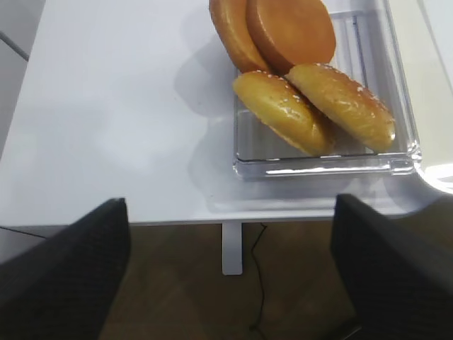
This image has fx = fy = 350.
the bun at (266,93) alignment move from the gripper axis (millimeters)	right: 27 / up: 22
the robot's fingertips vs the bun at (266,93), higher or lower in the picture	lower
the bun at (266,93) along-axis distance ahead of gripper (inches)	5.3
